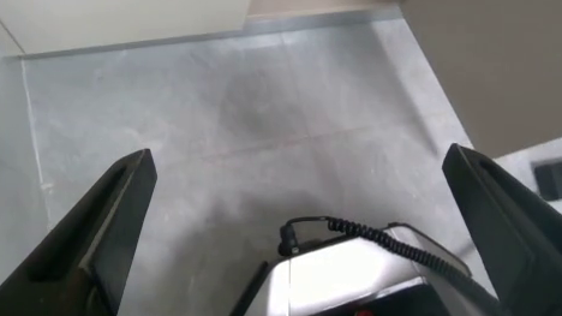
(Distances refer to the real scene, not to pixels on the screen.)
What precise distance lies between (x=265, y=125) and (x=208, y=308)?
0.325m

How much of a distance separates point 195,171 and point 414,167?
0.417 metres

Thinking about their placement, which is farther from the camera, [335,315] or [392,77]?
[392,77]

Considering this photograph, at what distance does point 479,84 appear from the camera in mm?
631

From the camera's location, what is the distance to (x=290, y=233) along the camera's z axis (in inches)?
23.96

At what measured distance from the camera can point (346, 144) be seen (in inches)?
29.06

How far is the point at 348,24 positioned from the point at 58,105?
1.796ft

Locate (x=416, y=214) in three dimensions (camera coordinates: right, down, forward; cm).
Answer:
(25.7, 10.9, 75.1)

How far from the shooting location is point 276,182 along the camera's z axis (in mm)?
692

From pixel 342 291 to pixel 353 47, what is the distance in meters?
0.468

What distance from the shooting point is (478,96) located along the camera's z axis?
641mm

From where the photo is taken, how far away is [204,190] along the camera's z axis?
0.662 meters

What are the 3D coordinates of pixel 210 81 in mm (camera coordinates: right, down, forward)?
(-124, -135, 702)

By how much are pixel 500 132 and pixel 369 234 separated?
0.883 ft

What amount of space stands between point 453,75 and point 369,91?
0.156 meters

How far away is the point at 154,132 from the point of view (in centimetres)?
66.6

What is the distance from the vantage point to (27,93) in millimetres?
625

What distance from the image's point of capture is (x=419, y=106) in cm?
79.2

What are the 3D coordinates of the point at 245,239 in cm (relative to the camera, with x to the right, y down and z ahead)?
(-5.9, 13.7, 65.0)

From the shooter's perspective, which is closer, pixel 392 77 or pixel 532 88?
pixel 532 88
